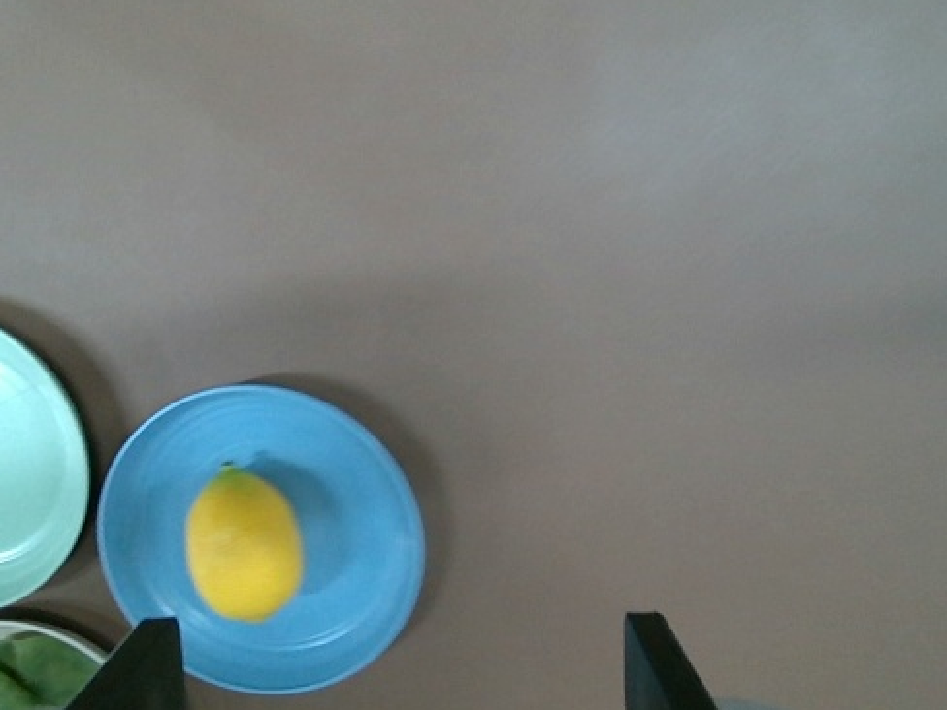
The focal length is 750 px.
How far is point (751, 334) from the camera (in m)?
0.42
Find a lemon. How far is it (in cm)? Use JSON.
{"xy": [243, 544], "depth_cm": 41.2}
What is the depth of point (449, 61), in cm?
40.8
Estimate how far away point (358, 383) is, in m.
0.45
